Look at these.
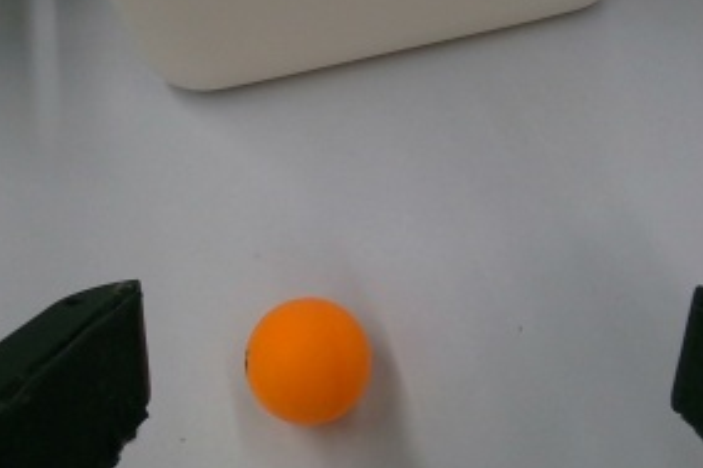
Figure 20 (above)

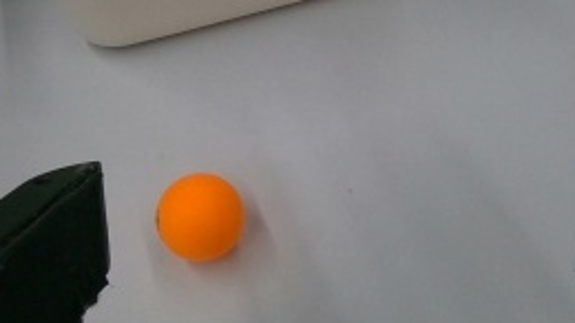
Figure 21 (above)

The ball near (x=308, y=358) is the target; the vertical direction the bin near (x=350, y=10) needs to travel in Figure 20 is down.
